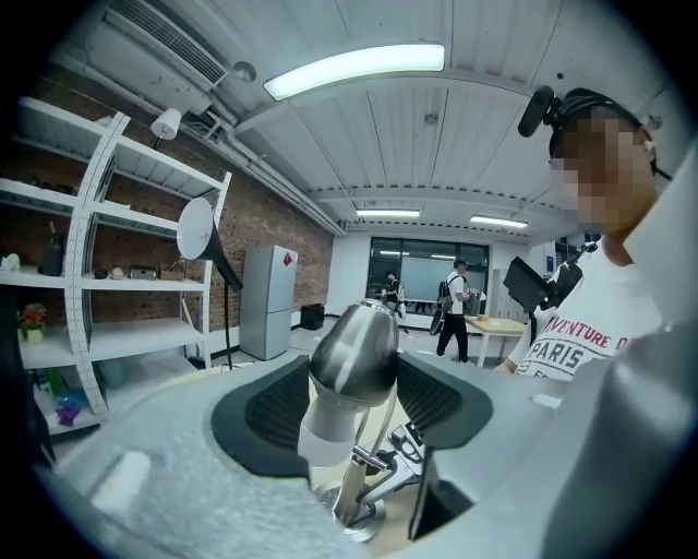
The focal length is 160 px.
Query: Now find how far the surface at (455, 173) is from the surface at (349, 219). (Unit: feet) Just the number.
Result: 9.2
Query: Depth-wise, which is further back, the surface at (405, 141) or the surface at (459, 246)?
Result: surface at (459, 246)
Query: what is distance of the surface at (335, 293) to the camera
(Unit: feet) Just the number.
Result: 14.7
